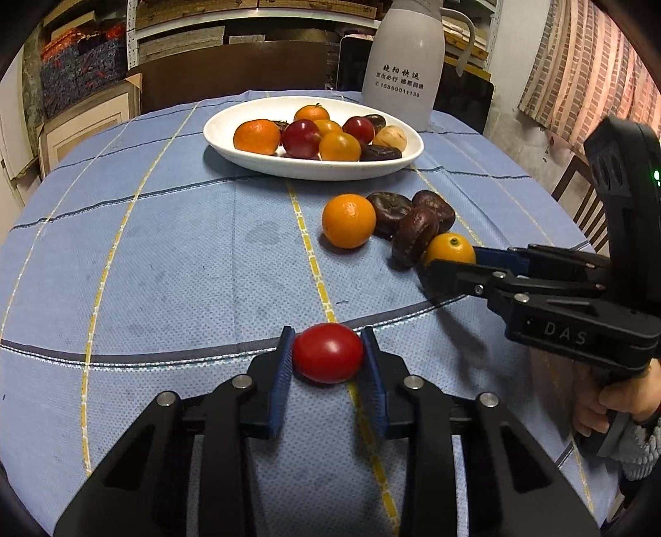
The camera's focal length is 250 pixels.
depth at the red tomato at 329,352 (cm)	10.3
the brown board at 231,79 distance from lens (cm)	79.4
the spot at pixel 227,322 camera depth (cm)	13.1
